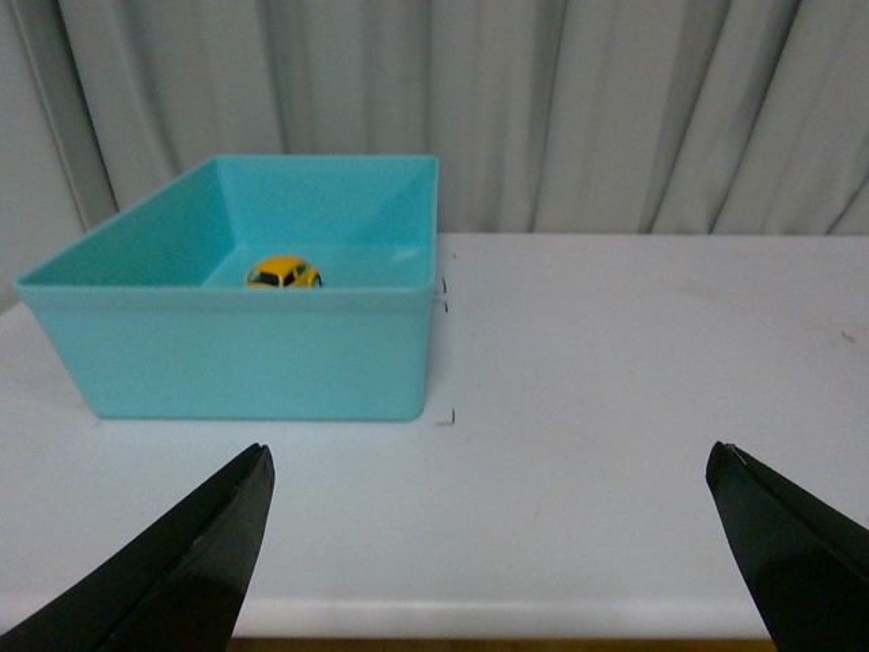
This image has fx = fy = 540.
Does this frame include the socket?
No.
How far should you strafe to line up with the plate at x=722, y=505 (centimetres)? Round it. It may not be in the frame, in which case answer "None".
None
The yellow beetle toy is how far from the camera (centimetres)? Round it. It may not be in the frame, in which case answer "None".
50 cm.
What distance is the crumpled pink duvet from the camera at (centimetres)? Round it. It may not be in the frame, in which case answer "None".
None
